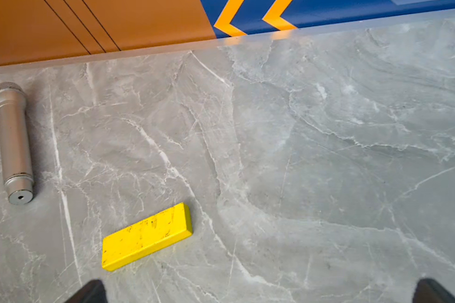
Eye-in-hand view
(1) Check which of the skewed yellow block at (153,234) and the grey metal cylinder at (8,96) is farther from the camera. Tell me briefly.
Solution: The farther one is the grey metal cylinder.
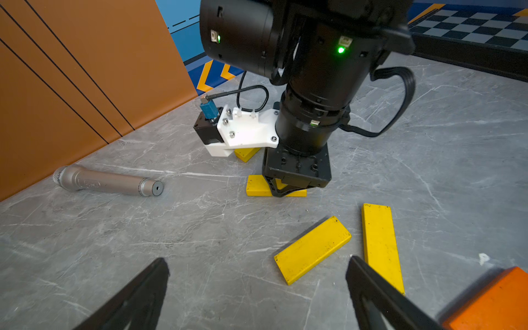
(2) Check which of the bright yellow rectangular block at (329,236) and the skewed yellow block at (244,154) is farther from the camera. Tell me briefly.
Solution: The farther one is the skewed yellow block.
